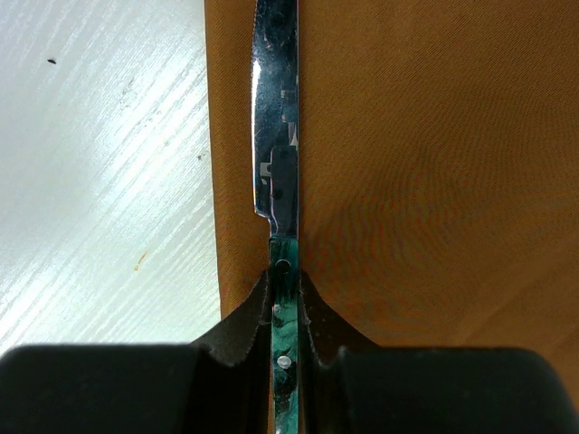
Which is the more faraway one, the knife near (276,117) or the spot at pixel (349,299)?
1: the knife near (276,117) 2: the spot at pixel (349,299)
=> 2
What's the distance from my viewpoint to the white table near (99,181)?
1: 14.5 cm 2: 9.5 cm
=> 1
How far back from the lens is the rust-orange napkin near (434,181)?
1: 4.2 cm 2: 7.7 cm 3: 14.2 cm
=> 3
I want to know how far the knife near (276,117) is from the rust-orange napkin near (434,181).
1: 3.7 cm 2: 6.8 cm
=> 2
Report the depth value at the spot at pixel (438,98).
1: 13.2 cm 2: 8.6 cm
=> 1
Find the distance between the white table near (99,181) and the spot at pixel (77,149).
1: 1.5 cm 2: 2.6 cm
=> 1
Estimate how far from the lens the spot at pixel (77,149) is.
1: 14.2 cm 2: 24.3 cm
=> 1
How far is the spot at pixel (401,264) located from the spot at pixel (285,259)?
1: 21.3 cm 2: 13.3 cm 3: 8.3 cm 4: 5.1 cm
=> 4
